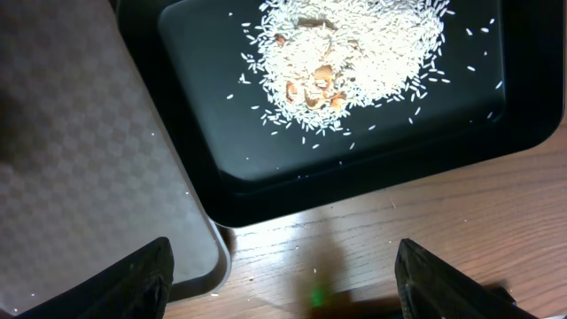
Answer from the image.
Relative to the camera, point (347, 251) sits at a depth of 0.296 m.
The camera sees point (523, 34) at a depth of 0.207 m.
The actual distance between point (42, 178) and point (432, 127) is close to 0.358 m.
From the look of it, point (42, 178) is 0.269 m from the camera.
The camera's distance to point (314, 148) comes out to 0.254 m.
The estimated depth of point (122, 200) from the camera is 0.276 m.
